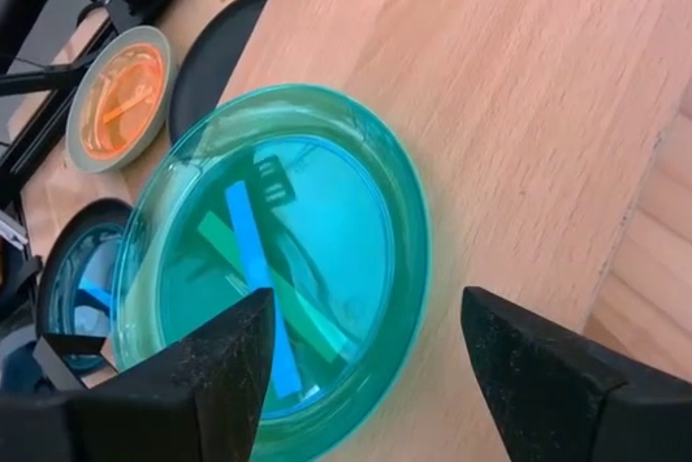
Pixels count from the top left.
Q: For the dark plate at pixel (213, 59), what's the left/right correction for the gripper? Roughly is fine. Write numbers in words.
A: Left: fourteen centimetres
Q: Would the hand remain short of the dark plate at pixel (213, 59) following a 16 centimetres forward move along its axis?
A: Yes
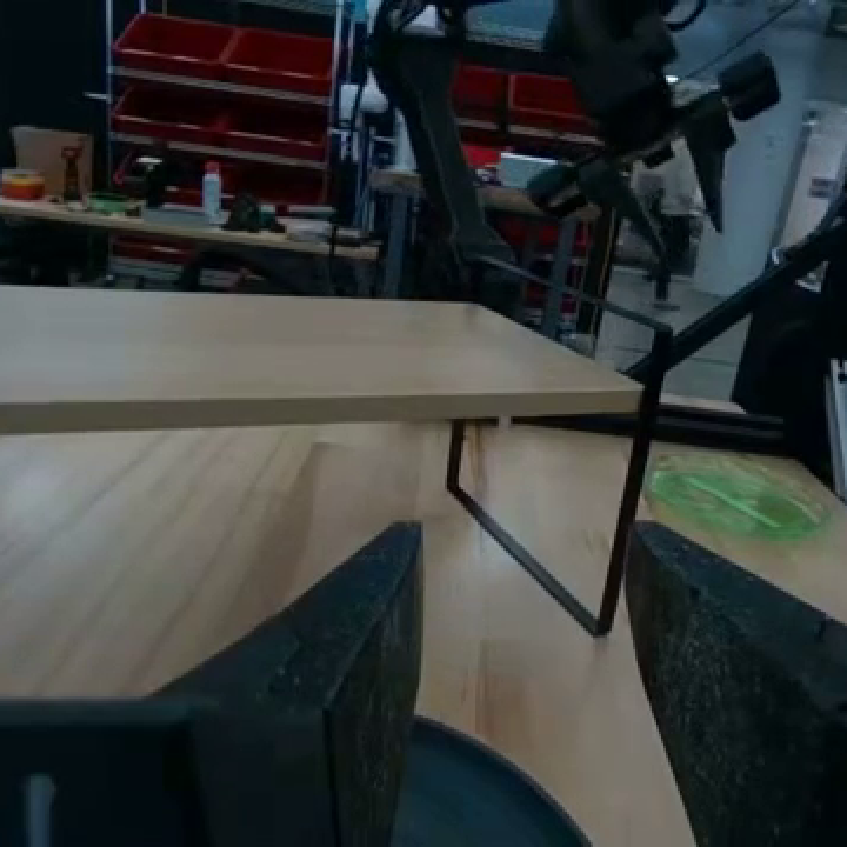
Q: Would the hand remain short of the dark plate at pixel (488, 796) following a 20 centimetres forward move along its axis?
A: No
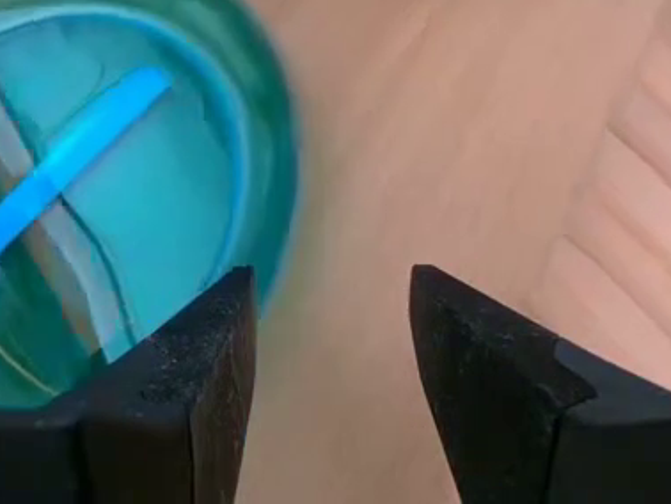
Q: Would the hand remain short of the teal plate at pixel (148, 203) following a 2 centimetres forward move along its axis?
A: Yes
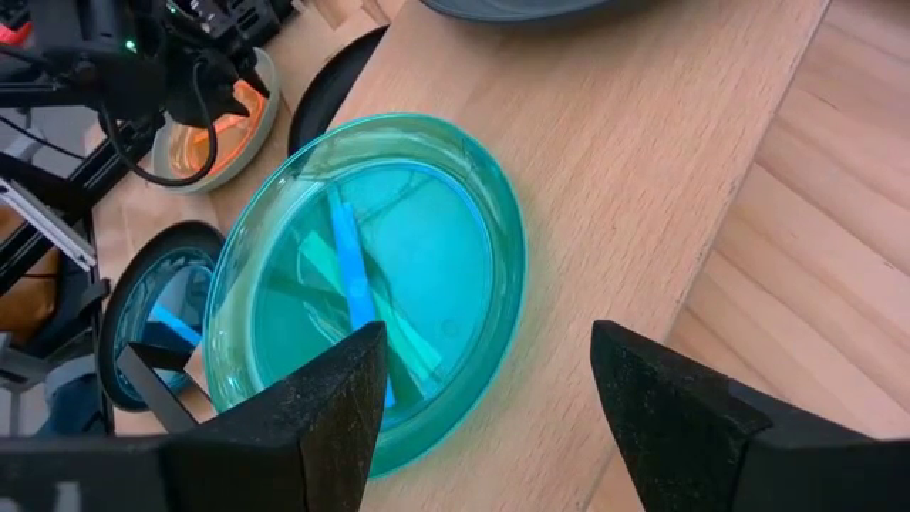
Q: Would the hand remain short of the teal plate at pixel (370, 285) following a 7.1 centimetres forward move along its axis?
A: Yes
